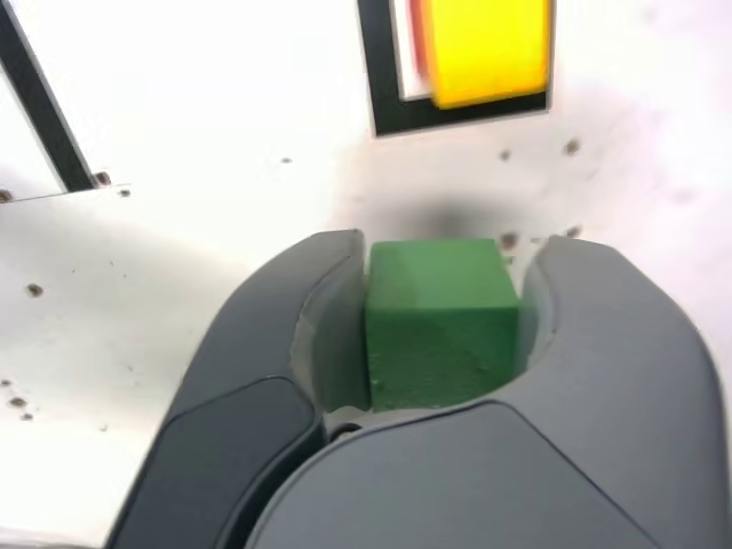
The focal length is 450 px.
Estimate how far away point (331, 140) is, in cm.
25.4
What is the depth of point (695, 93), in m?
0.241
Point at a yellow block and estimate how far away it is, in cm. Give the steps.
Position in the image: (486, 46)
Endpoints: (426, 54), (549, 54)
Apparent size = 549 − 426 = 123 px
Physical size ≈ 5.3 cm
Distance from the camera = focal length × physical size / apparent size = 450 × 5.3 / 123 = 19.4 cm
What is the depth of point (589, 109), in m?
0.245
